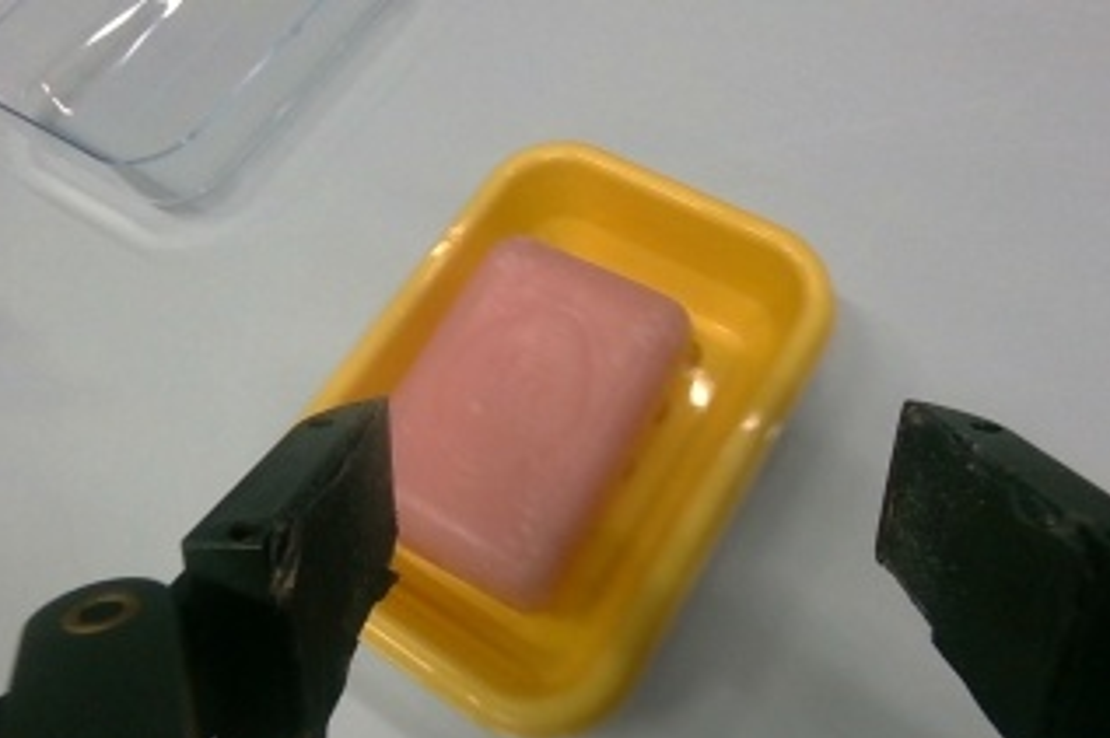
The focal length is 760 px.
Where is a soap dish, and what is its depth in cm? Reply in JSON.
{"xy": [533, 669], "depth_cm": 16.6}
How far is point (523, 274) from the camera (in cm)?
17.6
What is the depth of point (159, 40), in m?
0.28
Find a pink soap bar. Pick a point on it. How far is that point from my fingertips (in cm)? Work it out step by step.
Where the fingertips would meet: at (622, 463), depth ≈ 11.2 cm
Pink soap bar: at (523, 400), depth ≈ 16.3 cm
Forward = object depth - fingertip depth = 16.3 - 11.2 = 5.1 cm
Right of the fingertips ≈ -1.7 cm
Down from the fingertips ≈ -1.0 cm
Total distance = √(forward² + right² + down²) = √(5.1² + (-1.7)² + (-1.0)²) = 5.5 cm
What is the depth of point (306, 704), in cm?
7.2
